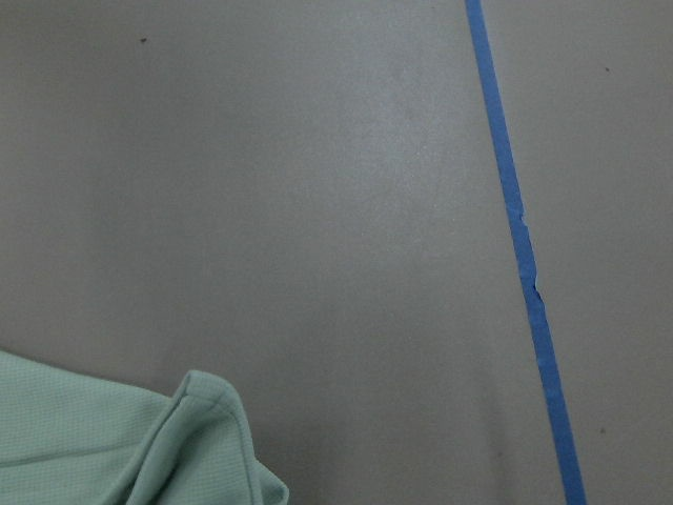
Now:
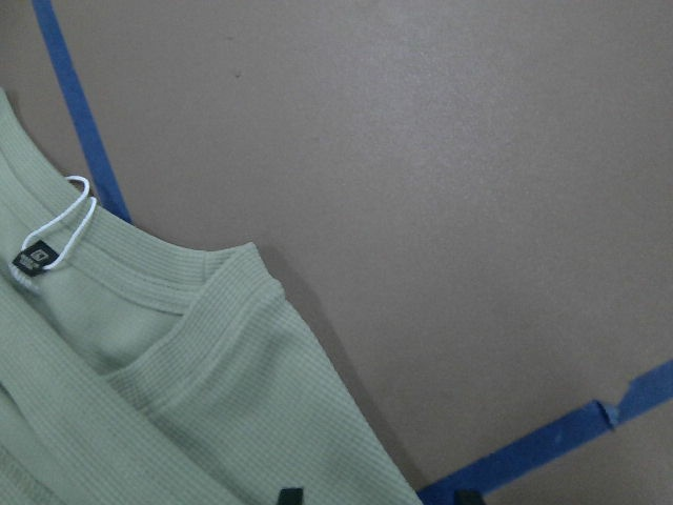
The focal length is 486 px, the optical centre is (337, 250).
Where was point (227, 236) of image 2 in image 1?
out of view
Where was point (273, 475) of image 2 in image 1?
out of view
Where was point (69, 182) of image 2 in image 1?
out of view
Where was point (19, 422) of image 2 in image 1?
out of view
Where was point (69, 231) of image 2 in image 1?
out of view
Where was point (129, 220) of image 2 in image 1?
out of view
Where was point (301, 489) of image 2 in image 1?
out of view
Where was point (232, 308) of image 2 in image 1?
out of view
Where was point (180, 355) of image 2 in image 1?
out of view
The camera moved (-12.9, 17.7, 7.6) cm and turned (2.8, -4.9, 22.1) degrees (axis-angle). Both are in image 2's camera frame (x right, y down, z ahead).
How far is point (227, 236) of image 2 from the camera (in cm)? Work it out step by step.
Same point in image 1: out of view, so can't triangulate
Depth ~ 19.7 cm
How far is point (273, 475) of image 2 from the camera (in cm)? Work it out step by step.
Same point in image 1: out of view, so can't triangulate
Depth ~ 16.7 cm
